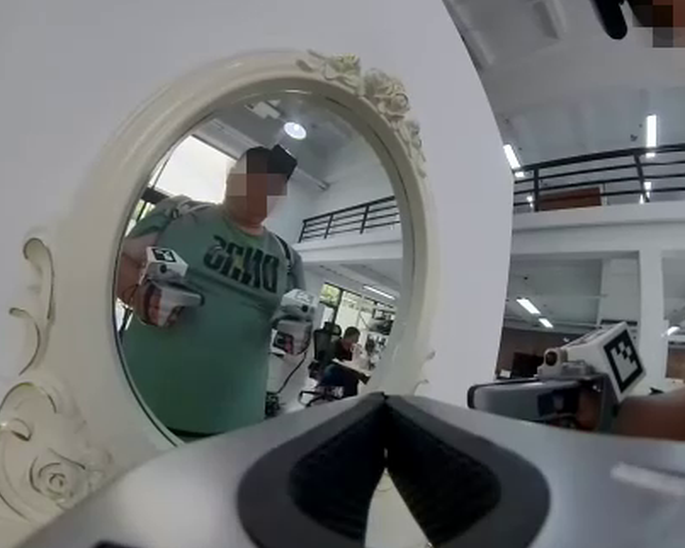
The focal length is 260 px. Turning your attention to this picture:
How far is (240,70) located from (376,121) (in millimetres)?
242

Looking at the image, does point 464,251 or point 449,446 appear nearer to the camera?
point 449,446

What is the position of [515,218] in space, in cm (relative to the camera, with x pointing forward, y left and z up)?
(260.1, -205.0, 66.4)

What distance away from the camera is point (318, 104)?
37.0 cm

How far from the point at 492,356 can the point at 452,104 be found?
0.868m

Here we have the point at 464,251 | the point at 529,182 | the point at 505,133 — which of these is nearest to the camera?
the point at 464,251

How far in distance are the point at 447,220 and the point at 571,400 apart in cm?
46.3

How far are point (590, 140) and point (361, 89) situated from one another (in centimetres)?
590.4

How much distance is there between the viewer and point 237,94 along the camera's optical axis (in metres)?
0.266

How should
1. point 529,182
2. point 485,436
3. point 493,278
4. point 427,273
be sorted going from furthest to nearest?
1. point 529,182
2. point 493,278
3. point 427,273
4. point 485,436

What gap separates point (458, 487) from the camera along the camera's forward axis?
0.058m

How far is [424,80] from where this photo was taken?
0.506m

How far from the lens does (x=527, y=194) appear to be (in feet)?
9.053

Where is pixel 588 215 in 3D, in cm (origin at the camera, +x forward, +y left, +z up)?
(190.1, -251.1, 60.7)

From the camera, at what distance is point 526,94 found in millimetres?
3012

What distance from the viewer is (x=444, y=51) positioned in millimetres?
606

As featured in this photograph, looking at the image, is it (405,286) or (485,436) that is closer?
(485,436)

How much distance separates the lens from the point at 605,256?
181.5cm

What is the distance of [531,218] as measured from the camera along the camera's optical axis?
243.9 cm

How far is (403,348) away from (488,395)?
0.288 meters

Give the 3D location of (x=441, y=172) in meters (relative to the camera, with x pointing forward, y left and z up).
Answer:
(0.540, -0.224, 0.236)

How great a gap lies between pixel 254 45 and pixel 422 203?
1.251 feet

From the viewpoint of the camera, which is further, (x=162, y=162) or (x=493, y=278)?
(x=493, y=278)
